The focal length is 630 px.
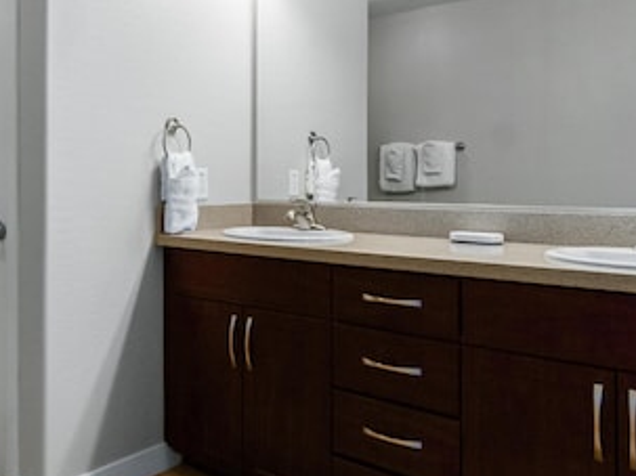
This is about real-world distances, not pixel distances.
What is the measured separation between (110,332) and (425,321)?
1.03m

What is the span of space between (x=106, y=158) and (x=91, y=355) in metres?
0.66

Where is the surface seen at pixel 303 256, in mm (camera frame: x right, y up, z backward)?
(-55, -52, -1889)

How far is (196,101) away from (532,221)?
1.22m

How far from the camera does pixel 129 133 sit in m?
2.07

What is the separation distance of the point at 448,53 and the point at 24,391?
1818mm

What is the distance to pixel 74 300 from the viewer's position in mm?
1939

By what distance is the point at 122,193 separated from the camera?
6.79ft

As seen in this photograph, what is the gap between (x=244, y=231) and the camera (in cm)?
228

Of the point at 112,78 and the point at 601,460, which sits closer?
the point at 601,460

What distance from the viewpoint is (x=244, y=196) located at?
103 inches

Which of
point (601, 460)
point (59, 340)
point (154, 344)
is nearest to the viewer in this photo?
point (601, 460)

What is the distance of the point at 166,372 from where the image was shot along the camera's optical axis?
2.30 m

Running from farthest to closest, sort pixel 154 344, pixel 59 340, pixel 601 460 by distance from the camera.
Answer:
pixel 154 344, pixel 59 340, pixel 601 460

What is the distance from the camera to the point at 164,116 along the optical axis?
220 cm

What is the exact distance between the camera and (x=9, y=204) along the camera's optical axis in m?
1.93

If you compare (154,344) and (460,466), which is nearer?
(460,466)

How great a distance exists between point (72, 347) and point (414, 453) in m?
1.05

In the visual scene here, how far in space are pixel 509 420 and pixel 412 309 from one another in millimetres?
323

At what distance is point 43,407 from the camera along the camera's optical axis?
188 cm

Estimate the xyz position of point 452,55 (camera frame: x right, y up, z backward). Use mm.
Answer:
(445, 634, -2244)

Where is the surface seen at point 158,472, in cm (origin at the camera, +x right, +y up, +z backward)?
(-59, -84, -228)

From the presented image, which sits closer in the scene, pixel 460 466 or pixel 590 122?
pixel 460 466
